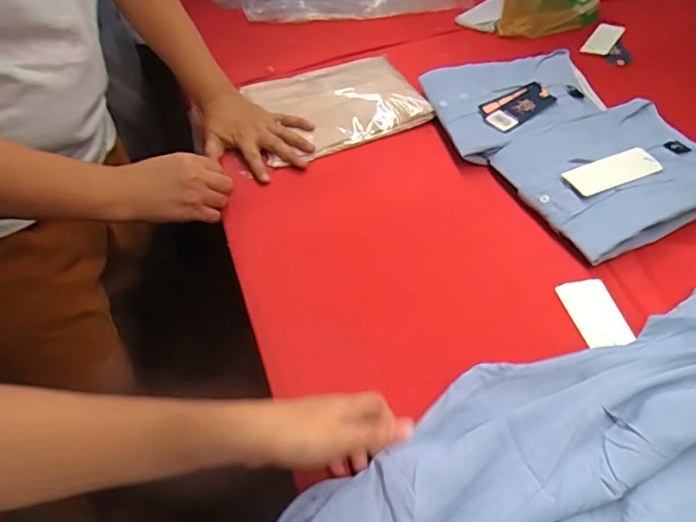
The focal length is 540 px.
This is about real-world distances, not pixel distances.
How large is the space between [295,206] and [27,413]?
45.7cm

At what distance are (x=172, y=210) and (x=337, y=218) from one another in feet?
0.75

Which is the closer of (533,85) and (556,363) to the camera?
(556,363)

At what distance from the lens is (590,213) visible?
0.60 m

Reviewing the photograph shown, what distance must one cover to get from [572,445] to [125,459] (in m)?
0.34

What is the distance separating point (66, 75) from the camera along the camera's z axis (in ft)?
2.34

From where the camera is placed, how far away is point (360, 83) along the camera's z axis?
2.838 feet

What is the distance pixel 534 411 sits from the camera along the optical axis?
18.45 inches

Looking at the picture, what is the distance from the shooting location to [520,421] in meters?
0.47

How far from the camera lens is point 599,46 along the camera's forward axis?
0.94 meters

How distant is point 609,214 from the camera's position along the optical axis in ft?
1.95

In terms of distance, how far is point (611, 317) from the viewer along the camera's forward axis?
0.58 meters

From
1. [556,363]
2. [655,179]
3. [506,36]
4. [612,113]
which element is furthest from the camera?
[506,36]

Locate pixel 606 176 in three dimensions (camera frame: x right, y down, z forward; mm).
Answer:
(312, -102, 633)

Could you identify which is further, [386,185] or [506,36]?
[506,36]

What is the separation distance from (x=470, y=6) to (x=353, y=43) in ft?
0.90

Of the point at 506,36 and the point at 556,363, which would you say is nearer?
the point at 556,363

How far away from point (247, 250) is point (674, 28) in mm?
896

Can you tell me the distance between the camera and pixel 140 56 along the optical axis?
3.666 ft

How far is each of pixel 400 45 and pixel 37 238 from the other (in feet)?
2.29

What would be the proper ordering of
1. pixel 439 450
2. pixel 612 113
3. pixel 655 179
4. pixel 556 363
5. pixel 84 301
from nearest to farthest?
pixel 439 450 < pixel 556 363 < pixel 655 179 < pixel 612 113 < pixel 84 301

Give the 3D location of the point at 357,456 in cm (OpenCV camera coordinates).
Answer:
(0.8, 16.3, 45.1)

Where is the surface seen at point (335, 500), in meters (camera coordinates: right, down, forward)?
(-0.009, 0.186, 0.421)
